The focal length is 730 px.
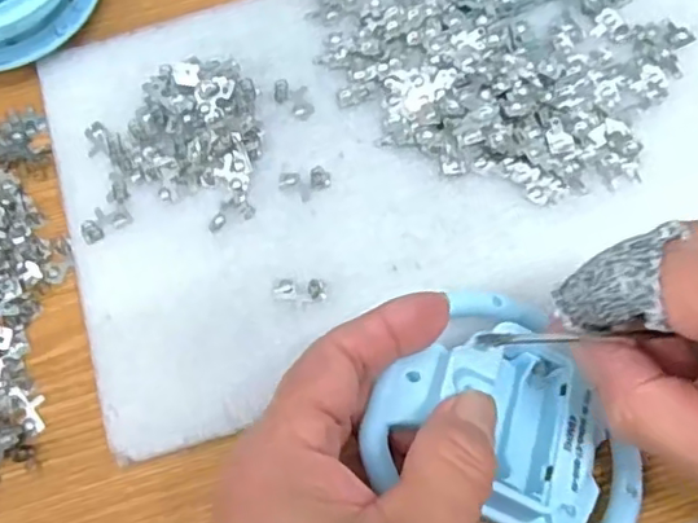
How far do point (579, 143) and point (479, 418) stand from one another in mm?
145

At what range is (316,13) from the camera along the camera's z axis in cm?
33.6

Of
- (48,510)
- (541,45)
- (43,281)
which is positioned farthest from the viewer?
(541,45)

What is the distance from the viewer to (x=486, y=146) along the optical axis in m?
0.31

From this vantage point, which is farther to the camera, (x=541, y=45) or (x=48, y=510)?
(x=541, y=45)

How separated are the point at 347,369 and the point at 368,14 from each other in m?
0.18

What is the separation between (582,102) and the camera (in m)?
0.32

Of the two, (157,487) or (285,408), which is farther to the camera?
(157,487)

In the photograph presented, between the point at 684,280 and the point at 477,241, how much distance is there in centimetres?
10.9

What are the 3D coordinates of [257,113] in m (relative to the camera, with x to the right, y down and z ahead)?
(-0.040, -0.064, 0.314)

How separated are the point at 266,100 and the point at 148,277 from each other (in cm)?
9.3

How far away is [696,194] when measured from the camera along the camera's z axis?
0.31 metres

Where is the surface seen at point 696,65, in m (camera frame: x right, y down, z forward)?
(0.150, -0.085, 0.332)

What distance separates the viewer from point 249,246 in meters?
0.29

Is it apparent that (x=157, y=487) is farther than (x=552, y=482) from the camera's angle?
Yes

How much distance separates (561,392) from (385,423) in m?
0.06

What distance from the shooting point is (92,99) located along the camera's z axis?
31.6 centimetres

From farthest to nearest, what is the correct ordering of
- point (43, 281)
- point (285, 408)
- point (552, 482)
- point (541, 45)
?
point (541, 45)
point (43, 281)
point (552, 482)
point (285, 408)

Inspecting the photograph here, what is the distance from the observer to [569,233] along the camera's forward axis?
301mm

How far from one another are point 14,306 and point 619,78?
27.2 centimetres

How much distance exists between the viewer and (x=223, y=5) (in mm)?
343

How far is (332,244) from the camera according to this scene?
29.6 centimetres

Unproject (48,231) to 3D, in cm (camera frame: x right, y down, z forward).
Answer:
(-12.8, -1.3, 30.1)
